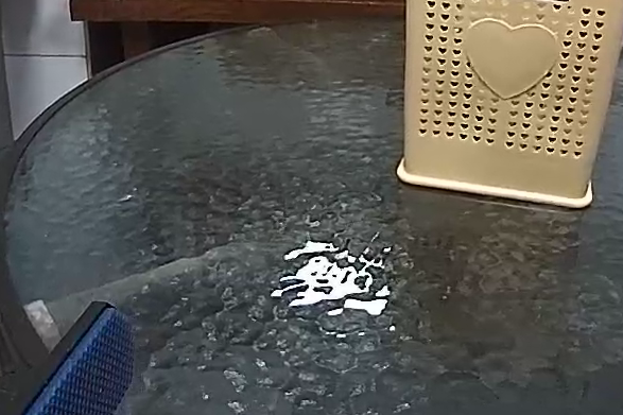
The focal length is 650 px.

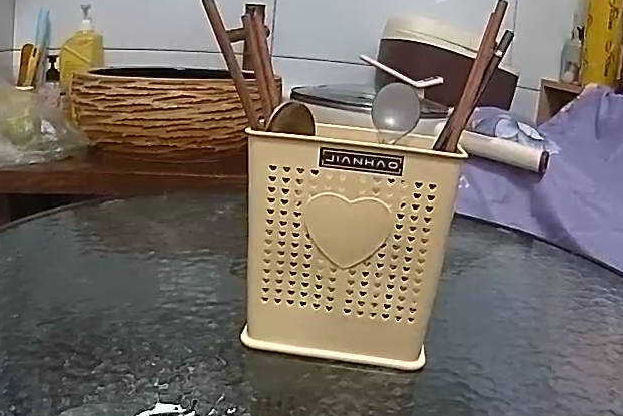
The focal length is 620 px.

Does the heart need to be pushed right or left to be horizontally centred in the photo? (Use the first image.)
left
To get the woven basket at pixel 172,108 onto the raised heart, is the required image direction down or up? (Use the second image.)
down
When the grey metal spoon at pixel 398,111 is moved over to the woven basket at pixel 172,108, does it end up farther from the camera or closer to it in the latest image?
farther
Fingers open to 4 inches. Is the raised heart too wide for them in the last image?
No
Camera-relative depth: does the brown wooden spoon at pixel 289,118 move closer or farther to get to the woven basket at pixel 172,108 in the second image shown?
farther
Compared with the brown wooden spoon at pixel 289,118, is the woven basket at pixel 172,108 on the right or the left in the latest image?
left
